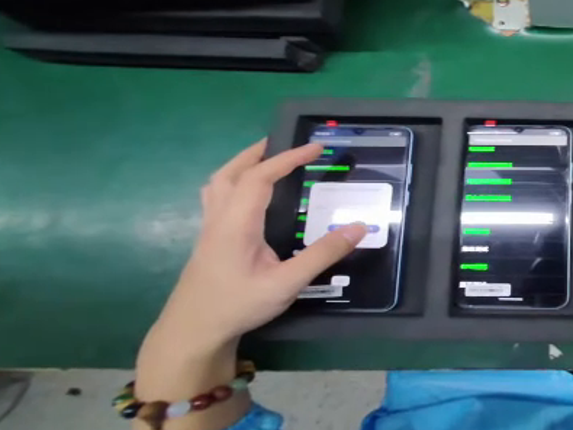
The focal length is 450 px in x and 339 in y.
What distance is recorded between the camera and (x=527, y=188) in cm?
28.7

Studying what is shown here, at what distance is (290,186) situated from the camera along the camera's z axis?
14.55 inches

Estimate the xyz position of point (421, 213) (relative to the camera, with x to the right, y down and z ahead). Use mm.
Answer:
(83, 1, 333)

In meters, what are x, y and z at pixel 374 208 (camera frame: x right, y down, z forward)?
(0.053, -0.005, 0.343)

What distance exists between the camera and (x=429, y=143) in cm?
33.8

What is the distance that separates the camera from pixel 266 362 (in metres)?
0.388

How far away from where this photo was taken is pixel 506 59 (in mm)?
326

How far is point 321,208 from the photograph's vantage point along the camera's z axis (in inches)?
14.35

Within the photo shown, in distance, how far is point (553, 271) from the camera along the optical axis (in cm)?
27.4

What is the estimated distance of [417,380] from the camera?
50.5 cm

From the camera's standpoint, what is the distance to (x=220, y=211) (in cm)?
34.9
